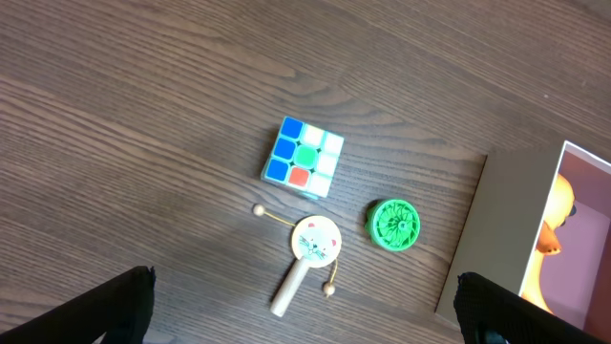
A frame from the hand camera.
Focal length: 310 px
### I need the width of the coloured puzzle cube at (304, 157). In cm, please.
6 centimeters.

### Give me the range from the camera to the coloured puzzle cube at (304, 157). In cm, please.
26 centimeters.

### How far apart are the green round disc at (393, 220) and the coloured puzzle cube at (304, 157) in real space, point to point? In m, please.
0.12 meters.

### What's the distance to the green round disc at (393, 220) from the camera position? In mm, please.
309 millimeters.

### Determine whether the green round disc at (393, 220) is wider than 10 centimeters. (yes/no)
No.

